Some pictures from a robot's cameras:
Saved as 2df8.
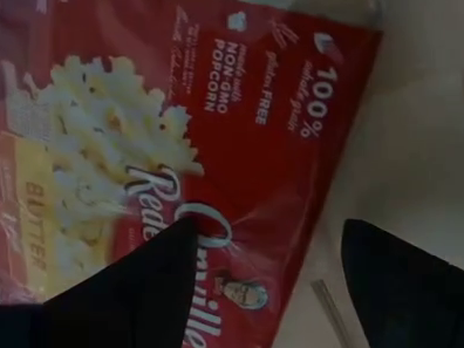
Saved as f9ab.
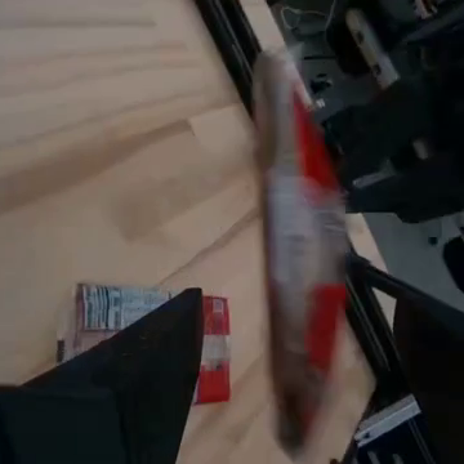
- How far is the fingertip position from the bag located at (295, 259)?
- Approximately 1.5 centimetres.
